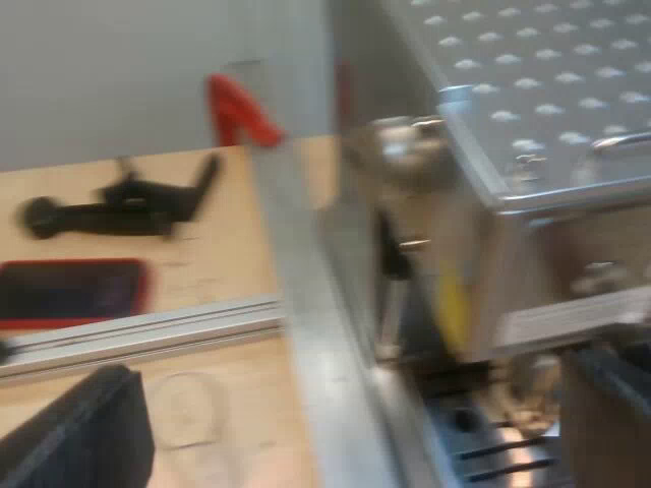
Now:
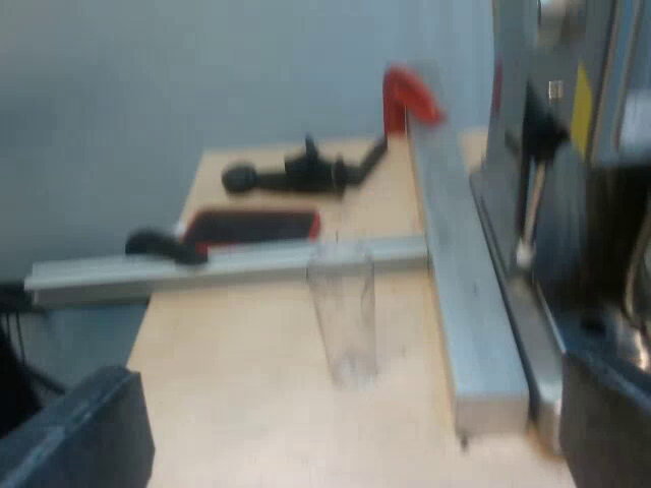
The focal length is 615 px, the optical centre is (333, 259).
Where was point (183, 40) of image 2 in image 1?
out of view
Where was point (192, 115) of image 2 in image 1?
out of view
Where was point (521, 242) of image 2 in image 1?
[383, 339]
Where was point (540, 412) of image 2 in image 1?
out of view
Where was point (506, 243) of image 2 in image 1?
[366, 325]
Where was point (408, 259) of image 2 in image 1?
[262, 327]
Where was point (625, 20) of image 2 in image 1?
[505, 254]
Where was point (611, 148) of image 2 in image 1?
[486, 354]
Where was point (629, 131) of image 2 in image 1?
[504, 335]
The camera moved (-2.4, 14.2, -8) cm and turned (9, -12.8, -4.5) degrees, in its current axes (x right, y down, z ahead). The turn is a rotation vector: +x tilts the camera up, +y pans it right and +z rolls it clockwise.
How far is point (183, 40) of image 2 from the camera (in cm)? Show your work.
In image 1: out of view, so can't triangulate
Estimated depth ~ 90.6 cm
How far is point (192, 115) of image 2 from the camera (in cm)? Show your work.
In image 1: out of view, so can't triangulate
Estimated depth ~ 99.1 cm
